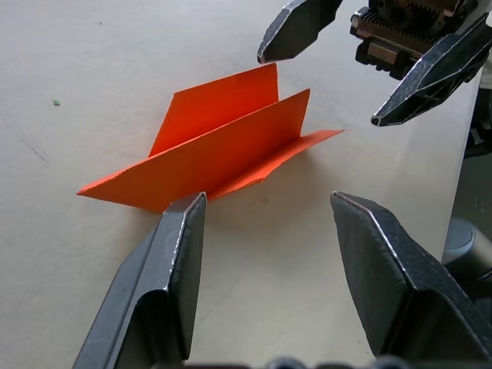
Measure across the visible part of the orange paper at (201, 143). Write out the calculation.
Actual span ≈ 5.8 cm
Edge pixels: (182, 91), (221, 195)
Span in the image = √((221 - 182)² + (195 - 91)²) = 111 px
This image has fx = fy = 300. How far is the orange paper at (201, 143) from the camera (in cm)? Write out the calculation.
Distance from the camera = focal length · actual span / span in the image = 300 · 5.8 / 111 = 15.7 cm
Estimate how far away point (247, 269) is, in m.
0.145
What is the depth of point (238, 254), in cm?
14.9
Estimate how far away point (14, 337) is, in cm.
10.9
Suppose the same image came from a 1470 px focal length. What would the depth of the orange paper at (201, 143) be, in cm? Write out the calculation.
Distance from the camera = focal length · actual span / span in the image = 1470 · 5.8 / 111 = 76.8 cm
